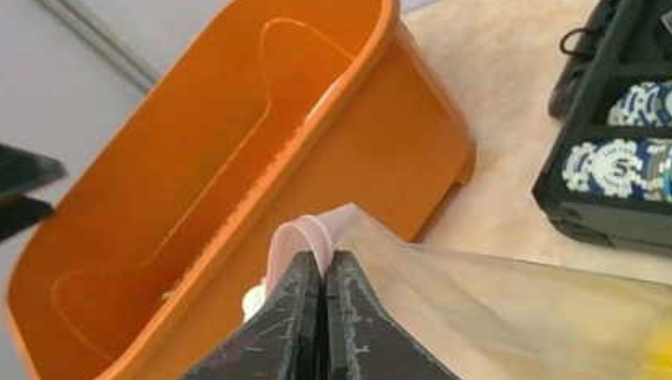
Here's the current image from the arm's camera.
1. The point at (612, 230) and the point at (46, 328): which one is nearer to the camera? Answer in JSON.
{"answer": "point at (612, 230)"}
2. camera to the point at (367, 361) distance pls
(Unit: inches) Answer in JSON.
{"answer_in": 3.5}
3. Depth estimate for the point at (297, 320), please. (Unit: inches) Answer in JSON.
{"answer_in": 4.1}
4. Camera distance of the point at (480, 12) in inches? Answer in JSON.
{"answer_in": 28.3}
5. Does the gap between the lens and the point at (340, 101) exceed 8 inches? Answer in JSON.
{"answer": true}
6. Between the point at (46, 328) and the point at (480, 12), what's the distance in inches? Answer in JSON.
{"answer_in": 19.8}
7. The point at (110, 26) is how far from the point at (367, 361) in inches? Answer in JSON.
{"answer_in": 40.5}
8. I want to know how far the point at (110, 26) is from the camera. (Unit: inches) Answer in JSON.
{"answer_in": 40.4}
